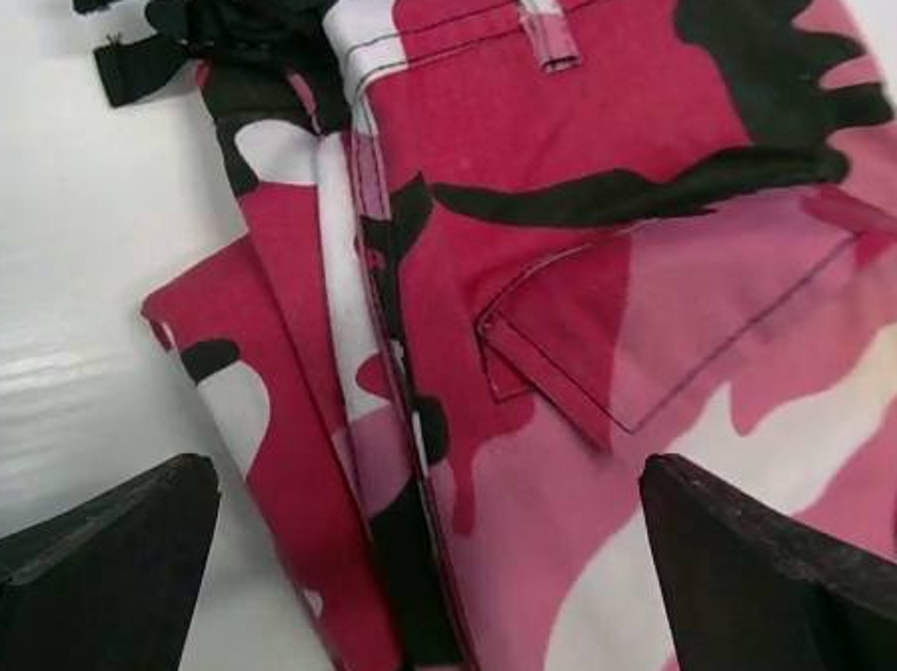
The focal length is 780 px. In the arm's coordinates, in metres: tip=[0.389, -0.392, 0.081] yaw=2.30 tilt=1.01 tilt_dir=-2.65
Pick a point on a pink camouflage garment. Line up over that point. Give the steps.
Pink camouflage garment: at (606, 228)
Going straight down, the gripper lands at: (367, 465)
Gap right in the image ≈ 0.067 m
Gap up in the image ≈ 0.065 m
Image right, in the arm's axes = (cos(yaw), sin(yaw)) = (cos(2.30), sin(2.30)) = (-0.666, 0.746)
Image up, in the arm's axes = (-sin(yaw), cos(yaw)) = (-0.746, -0.666)
Move = gap right × image right + gap up × image up = 0.067 × (-0.666, 0.746) + 0.065 × (-0.746, -0.666) = (-0.093, 0.007) m
Target = tip + move = (0.389, -0.392) + (-0.093, 0.007) = (0.296, -0.385) m
Distance to move = √((-0.093)² + 0.007²) = 0.093 m
Lined up already (within 0.02 m)? 0.093 ≥ 0.02, so no
